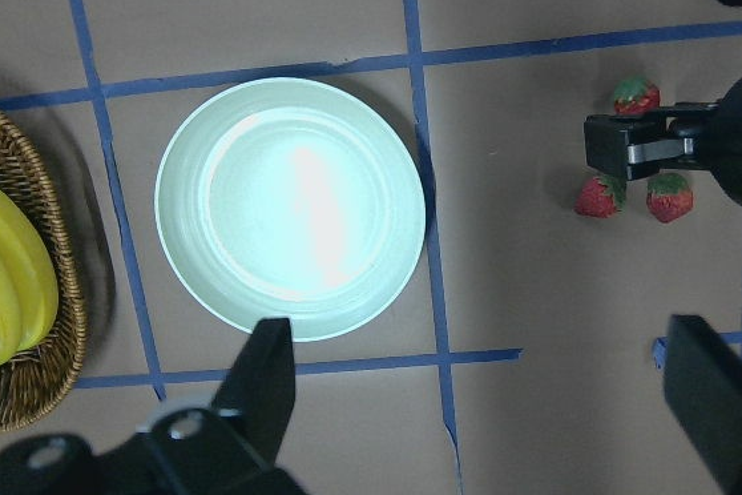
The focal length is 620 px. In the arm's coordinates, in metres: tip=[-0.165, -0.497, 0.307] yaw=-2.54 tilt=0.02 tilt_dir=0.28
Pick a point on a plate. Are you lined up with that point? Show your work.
Plate: pixel (291, 209)
Spot straight below the gripper: (465, 154)
Offset right in the image ≈ -0.129 m
Offset up in the image ≈ -0.040 m
Image right, in the arm's axes = (cos(yaw), sin(yaw)) = (cos(-2.54), sin(-2.54)) = (-0.824, -0.566)
Image up, in the arm's axes = (-sin(yaw), cos(yaw)) = (0.566, -0.824)
Move = offset right × image right + offset up × image up = -0.129 × (-0.824, -0.566) + (-0.040) × (0.566, -0.824) = (0.084, 0.106) m
Goal = tip + move = (-0.165, -0.497) + (0.084, 0.106) = (-0.081, -0.391) m
Distance to move = √(0.084² + 0.106²) = 0.135 m
Lined up (within 0.02 m)? 0.135 ≥ 0.02, so no
